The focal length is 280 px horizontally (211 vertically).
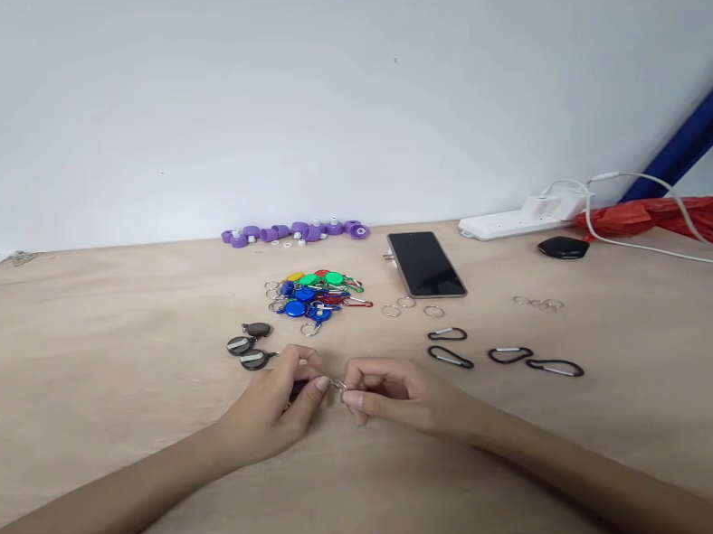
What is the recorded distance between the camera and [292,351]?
0.251 meters

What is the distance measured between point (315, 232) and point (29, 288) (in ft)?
2.026

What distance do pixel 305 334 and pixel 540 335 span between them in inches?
11.06

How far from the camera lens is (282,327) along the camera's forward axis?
0.380 meters

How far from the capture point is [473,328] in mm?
411

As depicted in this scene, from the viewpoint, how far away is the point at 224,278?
0.473 metres

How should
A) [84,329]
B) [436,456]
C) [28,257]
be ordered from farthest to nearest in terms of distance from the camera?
[28,257]
[84,329]
[436,456]

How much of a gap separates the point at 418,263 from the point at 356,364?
269 mm

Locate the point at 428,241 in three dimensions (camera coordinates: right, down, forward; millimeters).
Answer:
(112, -58, 525)

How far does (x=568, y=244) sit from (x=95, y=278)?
872 mm

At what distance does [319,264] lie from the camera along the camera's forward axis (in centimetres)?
51.9

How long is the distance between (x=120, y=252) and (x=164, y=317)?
0.361 meters

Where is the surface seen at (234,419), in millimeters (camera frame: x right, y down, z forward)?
(-99, 168, 217)

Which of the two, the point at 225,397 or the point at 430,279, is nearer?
the point at 225,397

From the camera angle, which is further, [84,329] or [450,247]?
[450,247]

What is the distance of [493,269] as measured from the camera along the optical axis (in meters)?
0.523

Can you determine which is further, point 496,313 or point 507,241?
point 507,241

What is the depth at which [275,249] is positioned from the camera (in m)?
0.571

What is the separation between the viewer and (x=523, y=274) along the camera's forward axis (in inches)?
20.34

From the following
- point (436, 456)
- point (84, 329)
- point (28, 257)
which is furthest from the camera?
point (28, 257)

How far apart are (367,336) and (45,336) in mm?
493

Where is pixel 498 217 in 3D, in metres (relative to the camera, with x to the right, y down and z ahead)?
(0.259, -0.129, 0.637)

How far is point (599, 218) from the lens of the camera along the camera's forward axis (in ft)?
1.894
